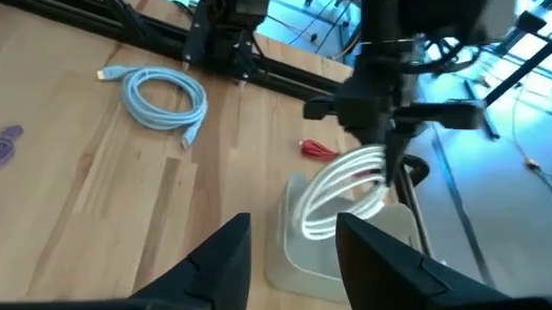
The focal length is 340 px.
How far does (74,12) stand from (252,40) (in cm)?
30.4

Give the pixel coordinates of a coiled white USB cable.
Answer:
(339,189)

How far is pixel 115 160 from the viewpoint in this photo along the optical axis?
444mm

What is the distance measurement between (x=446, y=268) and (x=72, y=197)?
0.42 meters

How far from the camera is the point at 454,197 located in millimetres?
2187

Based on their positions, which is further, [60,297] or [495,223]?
[495,223]

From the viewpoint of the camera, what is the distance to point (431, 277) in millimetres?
64

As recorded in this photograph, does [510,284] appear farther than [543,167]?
No

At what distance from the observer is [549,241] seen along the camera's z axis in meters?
2.28

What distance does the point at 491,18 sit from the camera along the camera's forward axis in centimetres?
26.5

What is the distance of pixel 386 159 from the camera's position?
372 millimetres

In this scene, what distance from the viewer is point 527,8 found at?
2262 millimetres

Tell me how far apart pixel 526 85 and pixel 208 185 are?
174.70 inches

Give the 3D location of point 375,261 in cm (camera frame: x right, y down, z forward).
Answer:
(2.2, 2.4, 7.6)

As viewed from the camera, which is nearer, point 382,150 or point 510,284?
point 382,150

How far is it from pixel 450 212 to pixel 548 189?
1237 millimetres

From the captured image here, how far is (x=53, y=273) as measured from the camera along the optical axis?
33.6cm

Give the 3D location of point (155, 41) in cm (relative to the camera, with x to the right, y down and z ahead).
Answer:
(-21.0, -19.6, 59.0)
